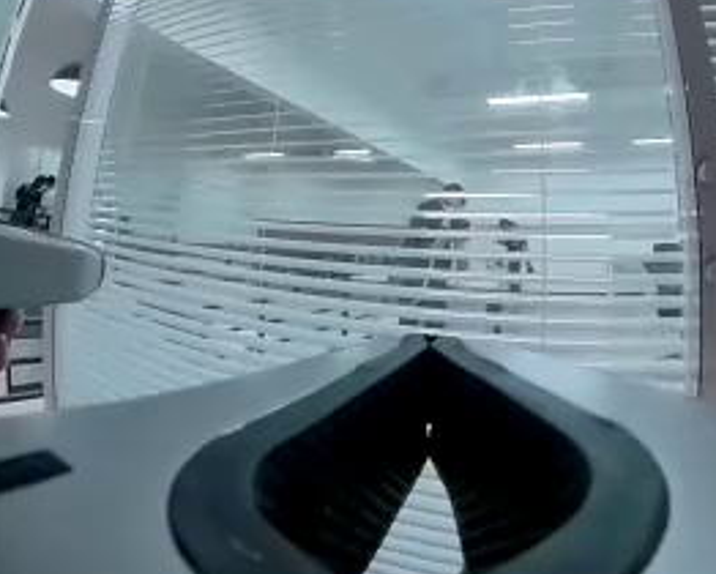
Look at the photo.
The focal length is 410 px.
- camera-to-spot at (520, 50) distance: 36 centimeters
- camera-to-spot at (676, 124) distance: 30 centimeters
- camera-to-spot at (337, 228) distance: 48 centimeters
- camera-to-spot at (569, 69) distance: 34 centimeters
